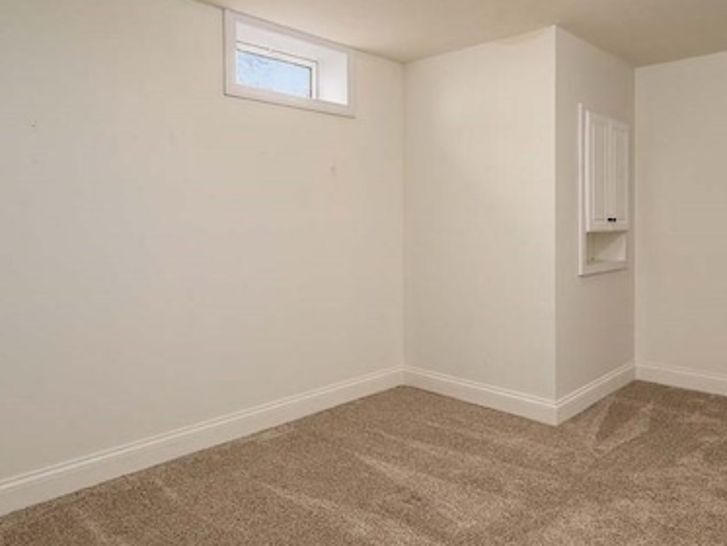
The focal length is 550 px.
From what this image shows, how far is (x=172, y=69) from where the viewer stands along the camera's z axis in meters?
2.88

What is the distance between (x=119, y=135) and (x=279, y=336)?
56.2 inches

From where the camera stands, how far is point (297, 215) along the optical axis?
348 centimetres

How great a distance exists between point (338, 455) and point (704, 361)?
2691 mm

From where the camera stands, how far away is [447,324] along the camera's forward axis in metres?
3.89

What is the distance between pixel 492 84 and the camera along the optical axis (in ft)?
11.3

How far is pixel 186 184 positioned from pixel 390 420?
1807mm

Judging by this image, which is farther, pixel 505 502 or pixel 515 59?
pixel 515 59

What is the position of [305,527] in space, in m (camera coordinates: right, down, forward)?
(-0.22, 0.99, 2.30)

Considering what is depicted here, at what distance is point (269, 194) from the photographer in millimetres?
3332

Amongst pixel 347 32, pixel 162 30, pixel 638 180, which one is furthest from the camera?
pixel 638 180

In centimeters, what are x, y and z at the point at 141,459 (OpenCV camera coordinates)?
(-107, 90, 292)

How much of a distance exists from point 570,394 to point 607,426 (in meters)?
0.28

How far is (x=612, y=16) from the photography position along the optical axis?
9.59 feet

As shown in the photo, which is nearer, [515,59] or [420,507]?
[420,507]

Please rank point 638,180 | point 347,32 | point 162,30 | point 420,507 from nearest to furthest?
point 420,507 → point 162,30 → point 347,32 → point 638,180

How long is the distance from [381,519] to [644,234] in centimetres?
297

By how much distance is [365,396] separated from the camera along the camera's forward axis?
3921 millimetres

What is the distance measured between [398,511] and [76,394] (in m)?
1.54

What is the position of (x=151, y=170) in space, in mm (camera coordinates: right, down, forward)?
(-1046, -521, 2848)

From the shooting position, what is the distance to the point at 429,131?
3.87m

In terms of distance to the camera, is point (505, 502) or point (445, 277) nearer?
point (505, 502)

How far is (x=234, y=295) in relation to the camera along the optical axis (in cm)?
322
